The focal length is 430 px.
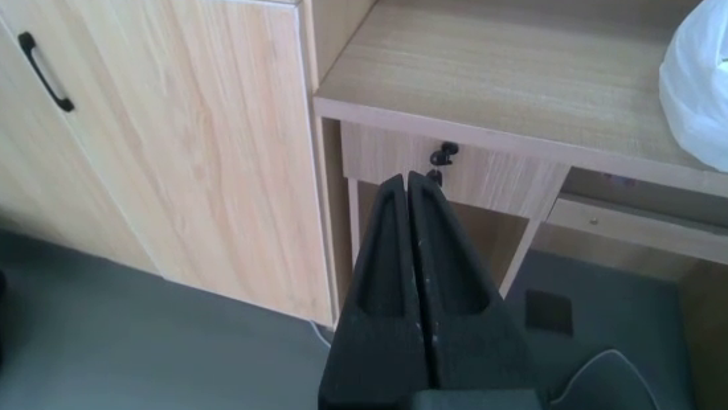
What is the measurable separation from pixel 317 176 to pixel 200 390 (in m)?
0.601

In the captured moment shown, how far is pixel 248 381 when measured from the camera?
3.065 feet

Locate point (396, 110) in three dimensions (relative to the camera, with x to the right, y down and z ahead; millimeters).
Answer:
(37, -111, 509)

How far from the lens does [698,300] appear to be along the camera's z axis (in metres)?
1.036

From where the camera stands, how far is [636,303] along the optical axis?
43.31 inches

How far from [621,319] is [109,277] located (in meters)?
1.285

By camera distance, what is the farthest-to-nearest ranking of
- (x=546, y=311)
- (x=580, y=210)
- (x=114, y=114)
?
(x=546, y=311) > (x=114, y=114) > (x=580, y=210)

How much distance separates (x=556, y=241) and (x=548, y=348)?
28.6 cm

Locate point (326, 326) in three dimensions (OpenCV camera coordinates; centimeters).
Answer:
(-8.6, 27.2, 97.0)

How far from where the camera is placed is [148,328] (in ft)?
3.287

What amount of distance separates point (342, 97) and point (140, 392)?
2.620 feet

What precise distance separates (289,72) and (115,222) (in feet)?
1.930

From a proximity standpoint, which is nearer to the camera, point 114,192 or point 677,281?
point 114,192

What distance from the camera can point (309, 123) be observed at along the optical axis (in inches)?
21.70

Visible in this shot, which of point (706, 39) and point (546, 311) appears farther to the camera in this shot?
point (546, 311)

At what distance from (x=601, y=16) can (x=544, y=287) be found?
693mm

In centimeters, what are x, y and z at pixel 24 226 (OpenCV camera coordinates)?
(-81.4, 5.2, 102.5)

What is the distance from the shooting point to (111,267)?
43.21 inches

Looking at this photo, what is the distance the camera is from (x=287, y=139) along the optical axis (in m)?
0.580

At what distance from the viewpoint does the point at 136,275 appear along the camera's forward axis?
1.086m

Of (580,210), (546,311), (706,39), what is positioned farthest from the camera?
(546,311)

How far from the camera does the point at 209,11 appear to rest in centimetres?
47.2

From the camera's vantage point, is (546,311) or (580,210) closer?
(580,210)
